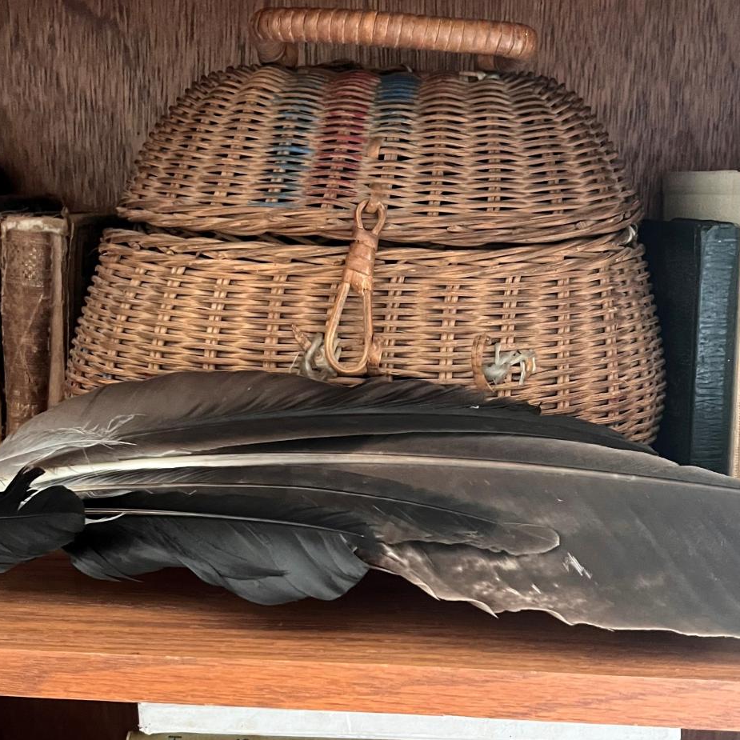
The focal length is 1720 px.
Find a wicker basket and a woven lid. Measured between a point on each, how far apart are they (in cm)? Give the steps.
Wicker basket: pixel (411, 213), depth ≈ 63.2 cm
Woven lid: pixel (382, 155), depth ≈ 63.8 cm
Difference across the image ≈ 2.5 cm
Depth difference = 63.8 - 63.2 = 0.6 cm
Total distance = sqrt(difference across the image^2 + depth difference^2) = sqrt(2.5^2 + 0.6^2) = 2.6 cm
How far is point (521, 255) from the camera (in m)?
0.636
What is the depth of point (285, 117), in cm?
65.4
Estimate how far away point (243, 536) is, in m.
0.561
